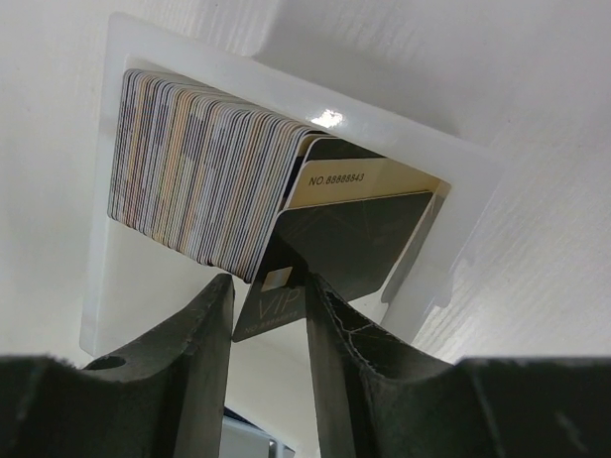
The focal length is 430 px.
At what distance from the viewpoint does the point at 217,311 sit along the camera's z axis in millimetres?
108

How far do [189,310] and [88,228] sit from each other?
0.199 m

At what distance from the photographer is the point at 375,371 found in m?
0.068

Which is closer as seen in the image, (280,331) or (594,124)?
(594,124)

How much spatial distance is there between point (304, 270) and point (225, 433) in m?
0.181

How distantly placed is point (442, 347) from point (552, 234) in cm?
7.1

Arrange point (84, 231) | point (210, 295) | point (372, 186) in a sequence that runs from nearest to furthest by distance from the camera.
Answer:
1. point (210, 295)
2. point (372, 186)
3. point (84, 231)

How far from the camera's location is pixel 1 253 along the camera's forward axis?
1.029 ft

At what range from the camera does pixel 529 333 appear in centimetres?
19.3

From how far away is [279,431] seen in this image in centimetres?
26.5

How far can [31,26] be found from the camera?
230 mm

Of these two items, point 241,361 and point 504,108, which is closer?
point 504,108

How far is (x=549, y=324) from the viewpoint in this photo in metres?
0.188

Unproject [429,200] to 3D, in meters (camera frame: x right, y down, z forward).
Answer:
(0.053, -0.012, 0.189)

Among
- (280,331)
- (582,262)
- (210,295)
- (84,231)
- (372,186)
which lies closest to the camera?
(210,295)

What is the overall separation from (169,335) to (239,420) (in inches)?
8.13

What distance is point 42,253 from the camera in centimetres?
29.5

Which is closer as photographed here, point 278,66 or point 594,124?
point 594,124

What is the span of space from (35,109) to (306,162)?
218 mm

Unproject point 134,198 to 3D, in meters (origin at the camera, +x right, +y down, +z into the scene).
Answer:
(-0.057, -0.010, 0.140)

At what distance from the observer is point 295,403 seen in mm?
255

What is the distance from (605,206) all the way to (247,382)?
0.669 feet

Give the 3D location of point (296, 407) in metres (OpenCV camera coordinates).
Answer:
(-0.006, 0.108, 0.256)
